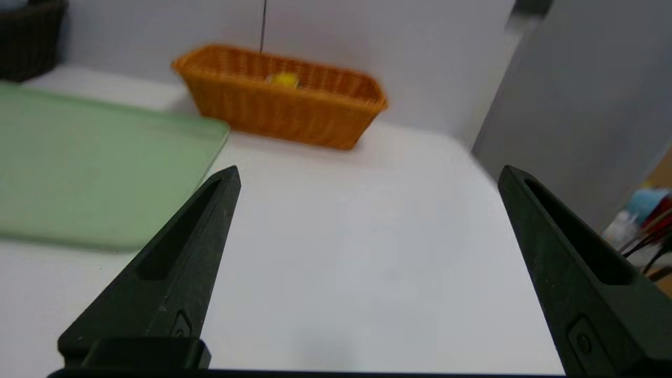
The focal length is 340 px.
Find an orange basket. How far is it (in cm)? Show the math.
Position in the image: (281, 99)
Edges: (181, 77), (376, 116)
Size in the image = sqrt((376 - 181)^2 + (116 - 77)^2) = 199 px
Real size: about 25.2 cm
Depth = focal length * real size / size in the image = 340 * 25.2 / 199 = 43.1 cm
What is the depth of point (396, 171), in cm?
50.1
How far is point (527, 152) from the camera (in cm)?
81.7
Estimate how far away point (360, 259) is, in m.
0.32
